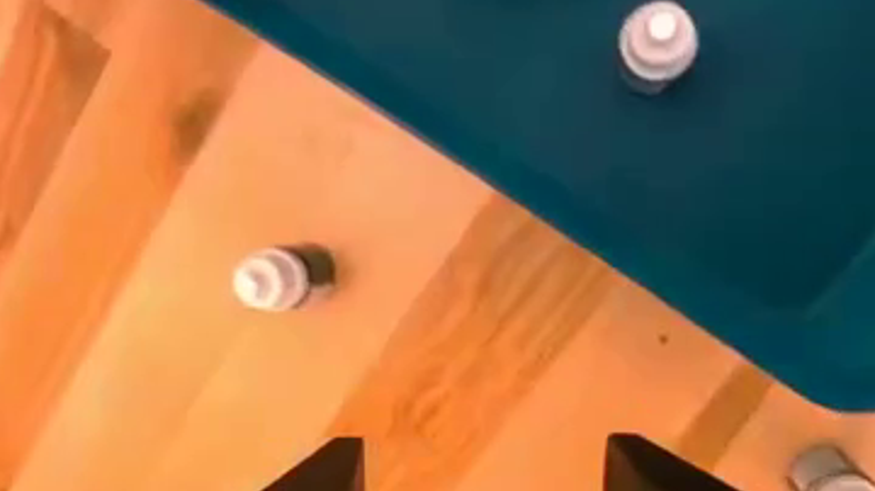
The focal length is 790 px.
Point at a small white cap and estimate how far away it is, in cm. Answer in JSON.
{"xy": [271, 280], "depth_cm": 23.6}
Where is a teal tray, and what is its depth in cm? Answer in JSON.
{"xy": [832, 195], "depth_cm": 22.0}
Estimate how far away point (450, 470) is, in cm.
26.5
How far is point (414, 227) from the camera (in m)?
0.254
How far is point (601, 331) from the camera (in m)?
0.245
